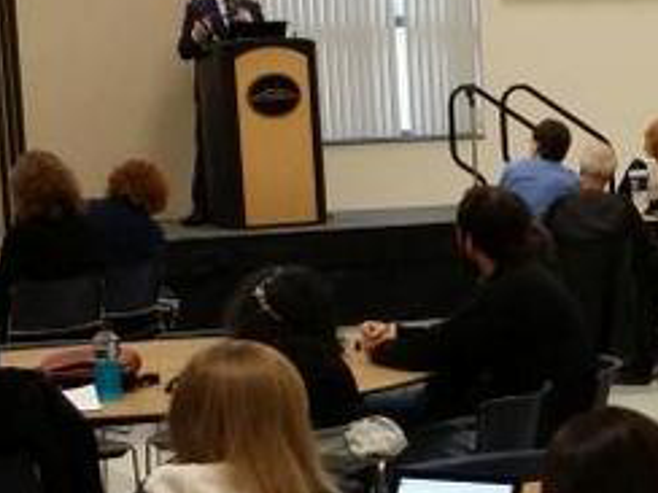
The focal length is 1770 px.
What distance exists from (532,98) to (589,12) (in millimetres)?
744

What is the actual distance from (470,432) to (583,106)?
8221mm

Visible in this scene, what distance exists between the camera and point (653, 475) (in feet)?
6.73

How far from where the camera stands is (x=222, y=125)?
9.96 metres

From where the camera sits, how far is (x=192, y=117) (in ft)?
37.8

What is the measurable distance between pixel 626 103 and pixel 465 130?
1263 millimetres

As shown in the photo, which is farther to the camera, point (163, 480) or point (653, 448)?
point (163, 480)

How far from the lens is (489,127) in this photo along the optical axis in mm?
12485

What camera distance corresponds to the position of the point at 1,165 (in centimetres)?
1144

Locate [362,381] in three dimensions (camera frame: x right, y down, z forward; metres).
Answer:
(0.09, 0.36, 4.67)

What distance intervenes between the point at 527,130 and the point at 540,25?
2.42ft

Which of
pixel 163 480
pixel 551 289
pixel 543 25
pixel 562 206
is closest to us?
pixel 163 480

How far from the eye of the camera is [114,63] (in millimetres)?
11251

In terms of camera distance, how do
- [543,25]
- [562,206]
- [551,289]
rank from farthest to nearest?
[543,25], [562,206], [551,289]

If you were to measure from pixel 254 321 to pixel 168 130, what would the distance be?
7.42m

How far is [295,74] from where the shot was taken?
987cm

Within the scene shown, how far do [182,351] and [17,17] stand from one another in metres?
6.17

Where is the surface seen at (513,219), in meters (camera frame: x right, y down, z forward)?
(0.49, -0.07, 4.73)

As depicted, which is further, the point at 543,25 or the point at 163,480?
the point at 543,25

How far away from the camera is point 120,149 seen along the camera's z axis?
445 inches

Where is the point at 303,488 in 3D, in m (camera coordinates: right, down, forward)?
(-0.04, 0.36, 2.61)

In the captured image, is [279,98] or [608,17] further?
[608,17]

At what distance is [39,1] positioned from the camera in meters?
11.0
